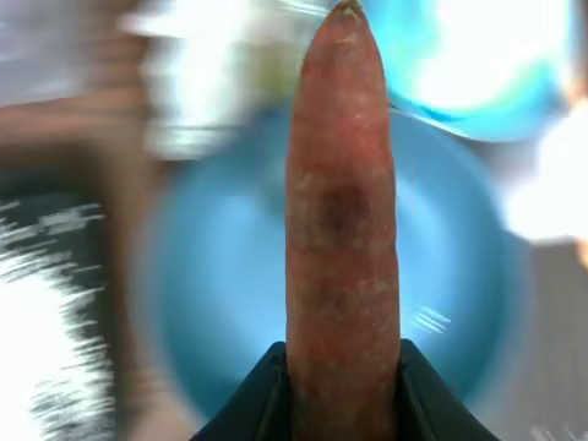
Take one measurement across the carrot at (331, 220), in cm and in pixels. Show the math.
True span ≈ 2.1 cm
Opposite edges: (286, 221), (395, 220)
Span in the image = sqrt((395 - 286)^2 + (221 - 220)^2) = 109 px
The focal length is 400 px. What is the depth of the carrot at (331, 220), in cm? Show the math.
Distance from the camera = focal length * true span / span in the image = 400 * 2.1 / 109 = 7.7 cm
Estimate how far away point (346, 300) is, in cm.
7.2
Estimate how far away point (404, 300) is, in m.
0.259
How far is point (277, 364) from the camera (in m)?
0.079
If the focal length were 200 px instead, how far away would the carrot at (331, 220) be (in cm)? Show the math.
Distance from the camera = focal length * true span / span in the image = 200 * 2.1 / 109 = 3.9 cm
